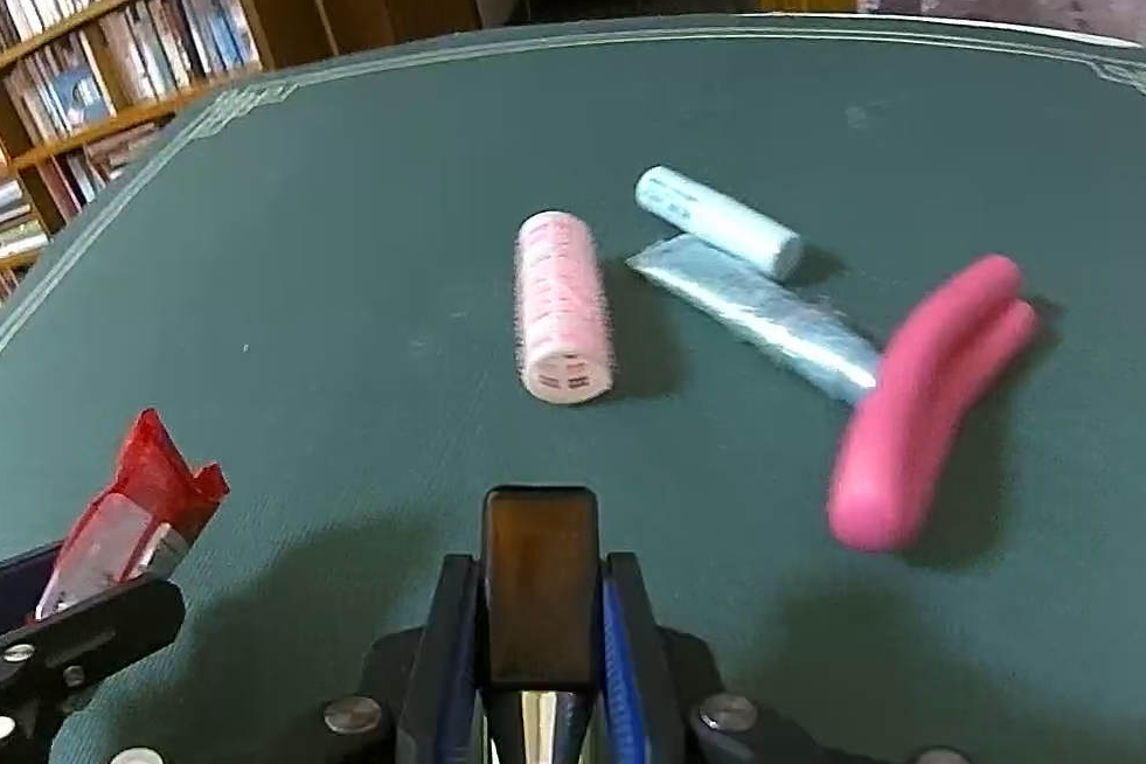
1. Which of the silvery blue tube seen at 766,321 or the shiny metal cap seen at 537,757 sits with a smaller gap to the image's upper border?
the silvery blue tube
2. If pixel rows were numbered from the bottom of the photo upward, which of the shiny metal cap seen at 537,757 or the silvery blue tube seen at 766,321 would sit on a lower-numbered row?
the shiny metal cap
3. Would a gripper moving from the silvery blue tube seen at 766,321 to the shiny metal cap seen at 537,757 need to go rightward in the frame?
no
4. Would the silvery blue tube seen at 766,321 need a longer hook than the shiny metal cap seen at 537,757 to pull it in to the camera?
yes
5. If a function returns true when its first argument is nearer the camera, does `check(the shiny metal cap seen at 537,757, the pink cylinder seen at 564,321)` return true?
yes
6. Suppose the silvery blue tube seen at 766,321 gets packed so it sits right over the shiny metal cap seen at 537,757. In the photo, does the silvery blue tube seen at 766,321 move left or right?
left
